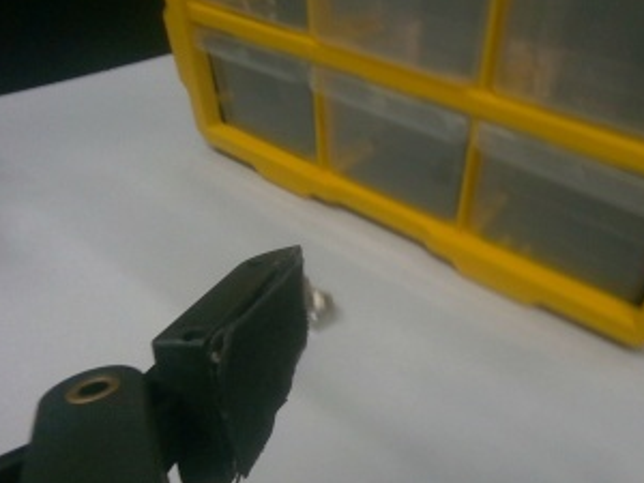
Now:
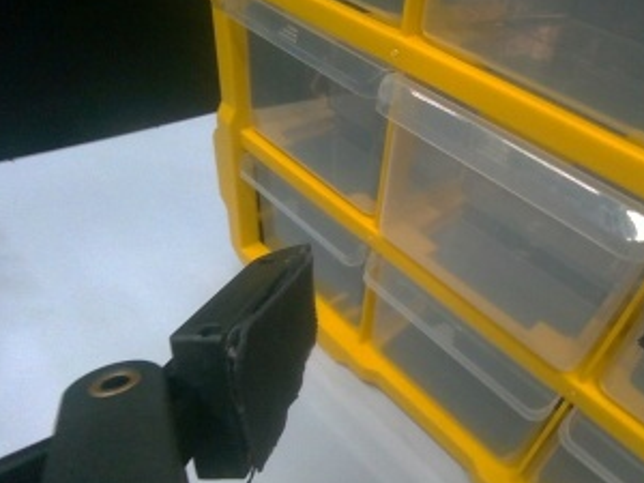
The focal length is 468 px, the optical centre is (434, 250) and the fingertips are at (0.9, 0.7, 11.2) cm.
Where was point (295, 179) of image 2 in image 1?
[240, 28]
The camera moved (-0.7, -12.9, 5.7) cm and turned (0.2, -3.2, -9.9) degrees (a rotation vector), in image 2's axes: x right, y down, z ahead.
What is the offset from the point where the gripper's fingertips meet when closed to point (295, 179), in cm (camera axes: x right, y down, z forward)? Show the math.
In image 1: (240, 28)
Lens distortion: small
With the camera's turn undone = (240, 28) rotated by (-0.2, 3.2, 9.9) degrees = (310, 7)
Disparity in y = 7 - 179 = -172 px
Pixels from centre = 7 - 250 = -243 px
Depth = (focal length · move down - pixels from centre · move ahead) / disparity = (468 · (-12.9) - (-243) · 5.7) / (-172) = (-6037.2 - (-1385.1)) / (-172) = -4652.1 / (-172) = 27.0 cm
Right of the camera = (x - centre x) · depth / focal length = (295 - 434) · 27.0 / 468 = -8.0 cm
Down from the camera = (y - centre y) · depth / focal length = (179 - 250) · 27.0 / 468 = -4.1 cm
Offset = (right, down, depth) - fingertips = (-8.0, -4.1, 27.0) - (0.9, 0.7, 11.2) = (-8.9, -4.8, 15.8) cm
Between the fingers? no
